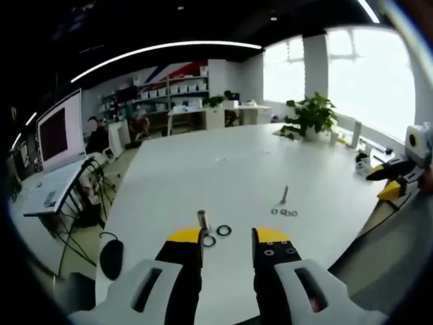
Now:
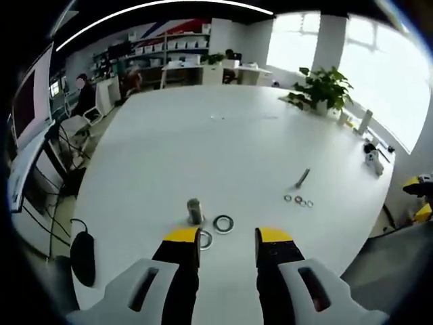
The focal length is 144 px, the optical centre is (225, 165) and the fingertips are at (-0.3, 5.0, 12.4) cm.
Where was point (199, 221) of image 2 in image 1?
[205, 227]
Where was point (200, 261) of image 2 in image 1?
[203, 261]
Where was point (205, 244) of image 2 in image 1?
[209, 244]
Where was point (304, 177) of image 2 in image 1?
[285, 193]
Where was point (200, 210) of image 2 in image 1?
[206, 220]
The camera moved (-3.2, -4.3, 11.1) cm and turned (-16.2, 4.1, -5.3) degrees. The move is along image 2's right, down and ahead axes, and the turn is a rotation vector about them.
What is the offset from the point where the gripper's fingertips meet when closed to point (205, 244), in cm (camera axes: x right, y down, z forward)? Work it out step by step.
Same point in image 1: (209, 244)
Lens distortion: large, but it has little effect on this depth
With the camera's turn undone = (209, 244) rotated by (16.2, -4.1, 5.3) degrees = (196, 196)
Shift in y = 196 − 244 = -48 px
Pixels from centre = 196 − 165 = 31 px
Depth = (focal length × move down − pixels from centre × move ahead) ÷ shift = (144 × (-4.3) − 31 × 11.1) ÷ (-48) = (-619.2 − 344.1) ÷ (-48) = -963.3 ÷ (-48) = 20.1 cm
Right of the camera ≈ -3.2 cm
Down from the camera ≈ 12.5 cm
Offset = (right, down, depth) − fingertips = (-3.2, 12.5, 20.1) − (-0.3, 5.0, 12.4) = (-2.9, 7.5, 7.7) cm
Between the fingers? no
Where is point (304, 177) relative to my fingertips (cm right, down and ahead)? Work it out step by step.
Same point in image 1: (285, 193)
Lens distortion: too large to triangulate
Estimated depth ≈ 28.1 cm
Right of the camera ≈ 17.2 cm
Down from the camera ≈ 2.7 cm
Offset = (right, down, depth) − fingertips = (17.2, 2.7, 28.1) − (-0.3, 5.0, 12.4) = (17.5, -2.3, 15.7) cm
Between the fingers? no
